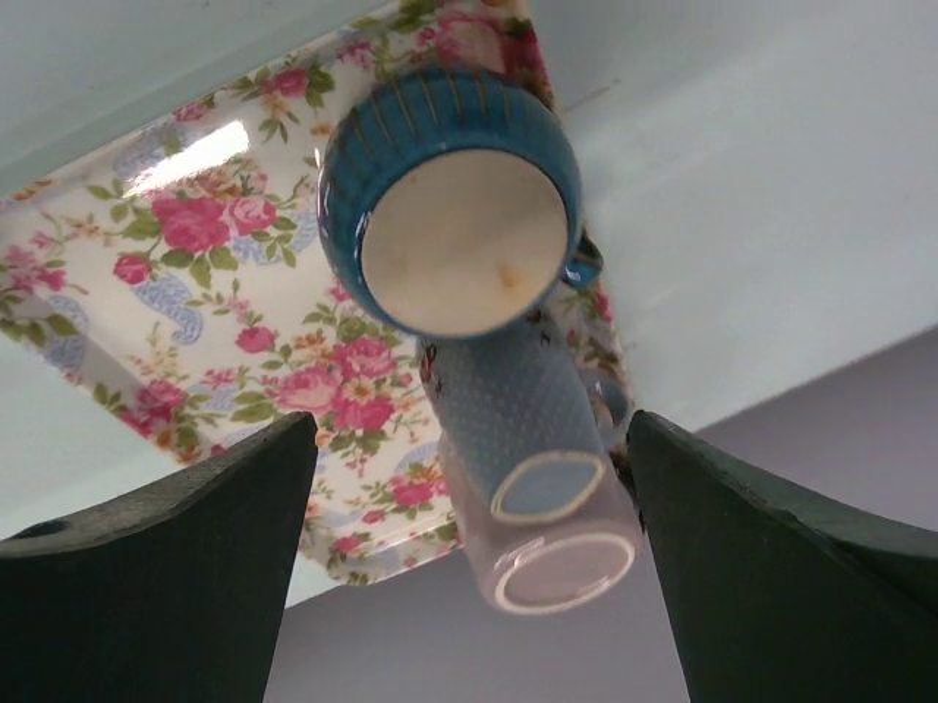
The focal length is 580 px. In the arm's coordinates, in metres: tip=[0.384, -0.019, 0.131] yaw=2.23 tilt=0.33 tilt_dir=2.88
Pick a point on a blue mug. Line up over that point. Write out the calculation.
Blue mug: at (450, 208)
Where the gripper would land: (435, 322)
Gap right in the picture ≈ 0.006 m
Gap up in the picture ≈ 0.039 m
Picture right, in the arm's axes = (cos(yaw), sin(yaw)) = (cos(2.23), sin(2.23)) = (-0.612, 0.790)
Picture up, in the arm's axes = (-sin(yaw), cos(yaw)) = (-0.790, -0.612)
Move = gap right × picture right + gap up × picture up = 0.006 × (-0.612, 0.790) + 0.039 × (-0.790, -0.612) = (-0.034, -0.019) m
New position = tip + move = (0.384, -0.019) + (-0.034, -0.019) = (0.350, -0.038) m
Length of the move = √((-0.034)² + (-0.019)²) = 0.039 m
Lined up before moving (within 0.02 m)? 0.039 ≥ 0.02, so no
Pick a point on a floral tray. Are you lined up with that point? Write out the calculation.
Floral tray: at (167, 277)
Where the gripper would land: (435, 322)
Gap right in the picture ≈ -0.092 m
Gap up in the picture ≈ -0.007 m, after correcting for the viewing angle (in raw pixels, the point is above the landing spot)
Picture right, in the arm's axes = (cos(yaw), sin(yaw)) = (cos(2.23), sin(2.23)) = (-0.612, 0.790)
Picture up, in the arm's axes = (-sin(yaw), cos(yaw)) = (-0.790, -0.612)
Move = gap right × picture right + gap up × picture up = -0.092 × (-0.612, 0.790) + (-0.007) × (-0.790, -0.612) = (0.062, -0.068) m
New position = tip + move = (0.384, -0.019) + (0.062, -0.068) = (0.446, -0.087) m
Length of the move = √(0.062² + (-0.068)²) = 0.092 m
Lined up (within 0.02 m)? 0.092 ≥ 0.02, so no
